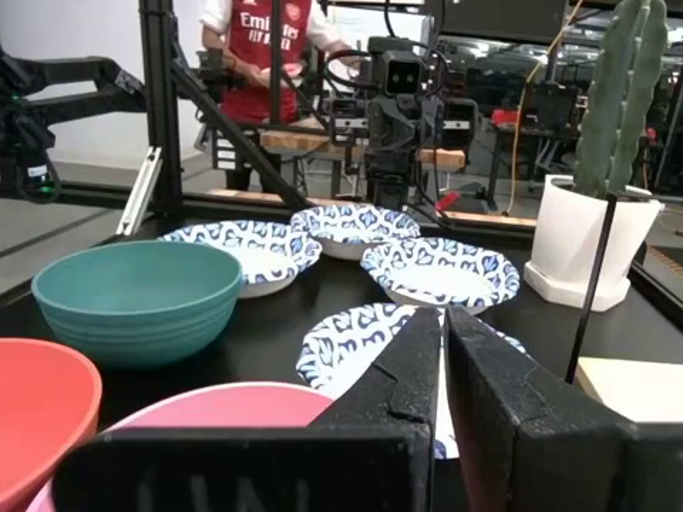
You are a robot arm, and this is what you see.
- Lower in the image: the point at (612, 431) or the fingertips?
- In the image, the point at (612, 431) appears lower than the fingertips.
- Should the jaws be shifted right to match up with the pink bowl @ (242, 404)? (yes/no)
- No
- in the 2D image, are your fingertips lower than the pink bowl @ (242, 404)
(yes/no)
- No.
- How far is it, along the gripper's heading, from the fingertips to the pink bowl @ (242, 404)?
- Estimated 4.6 in.
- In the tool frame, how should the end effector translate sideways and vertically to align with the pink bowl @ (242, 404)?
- Move 4.0 in to the left and 4.4 in down.
